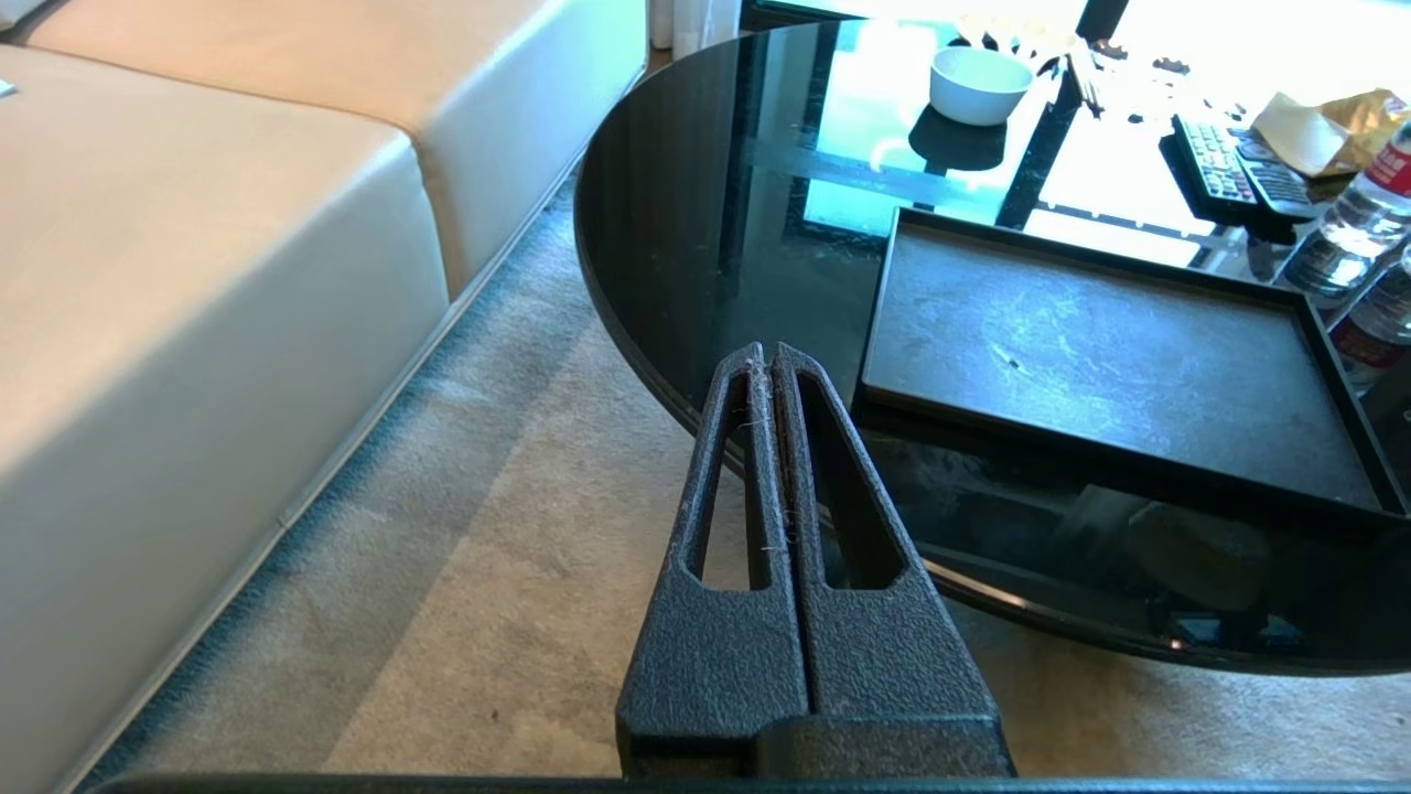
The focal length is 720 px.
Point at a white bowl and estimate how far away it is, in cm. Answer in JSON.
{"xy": [982, 78], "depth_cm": 87.0}
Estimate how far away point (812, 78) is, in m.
0.876
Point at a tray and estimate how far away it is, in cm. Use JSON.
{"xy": [1119, 367], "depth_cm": 54.7}
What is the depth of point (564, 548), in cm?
92.1
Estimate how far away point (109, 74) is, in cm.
83.0
